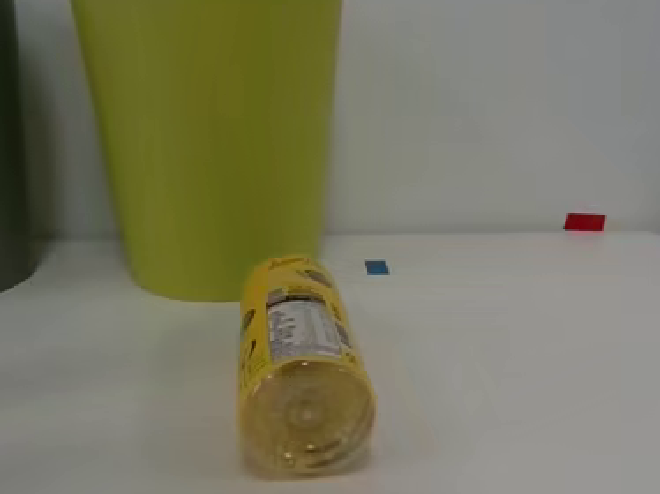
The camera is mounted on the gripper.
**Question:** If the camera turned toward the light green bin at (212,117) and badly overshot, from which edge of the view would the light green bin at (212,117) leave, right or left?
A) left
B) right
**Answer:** B)

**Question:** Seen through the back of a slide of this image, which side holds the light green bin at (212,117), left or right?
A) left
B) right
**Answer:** B)

